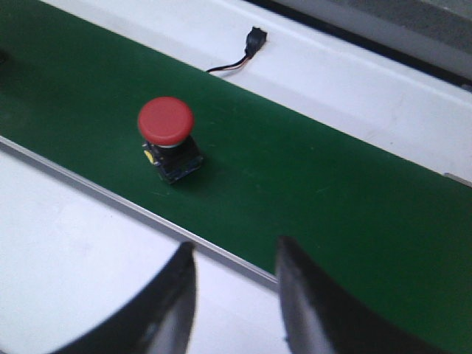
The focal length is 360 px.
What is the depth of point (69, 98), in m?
0.34
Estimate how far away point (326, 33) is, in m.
0.47
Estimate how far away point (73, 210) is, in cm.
37.1
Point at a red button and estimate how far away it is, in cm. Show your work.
Pixel: (166, 117)
Opposite edges: (138, 121), (193, 121)
Size in the image = 193 - 138 = 55 px
Actual size ≈ 3.4 cm
Distance from the camera = focal length * actual size / size in the image = 360 * 3.4 / 55 = 22.3 cm
